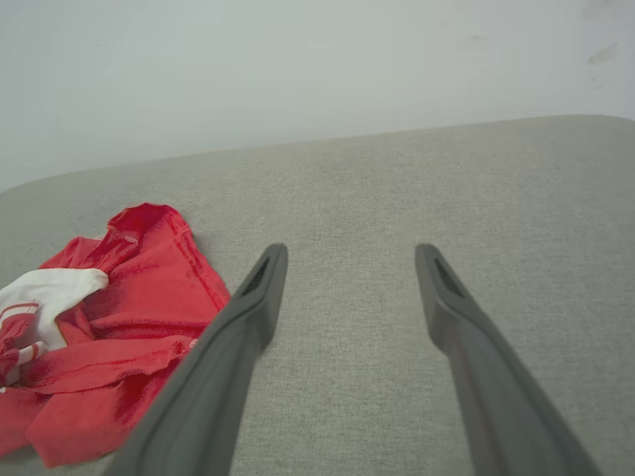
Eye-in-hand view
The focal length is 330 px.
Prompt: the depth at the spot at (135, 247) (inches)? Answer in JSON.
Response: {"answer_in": 13.4}

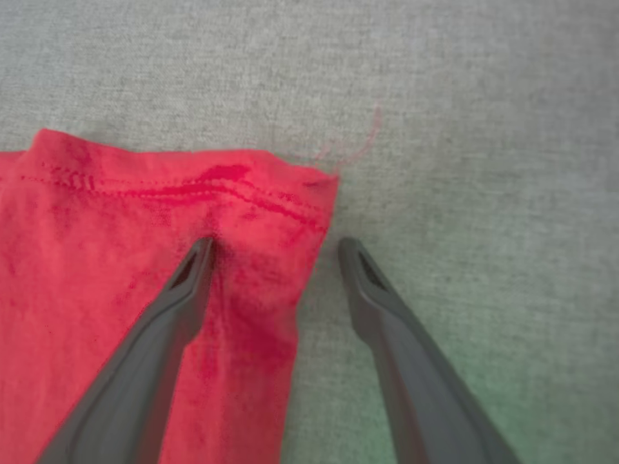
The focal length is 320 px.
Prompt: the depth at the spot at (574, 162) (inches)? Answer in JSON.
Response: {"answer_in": 3.7}

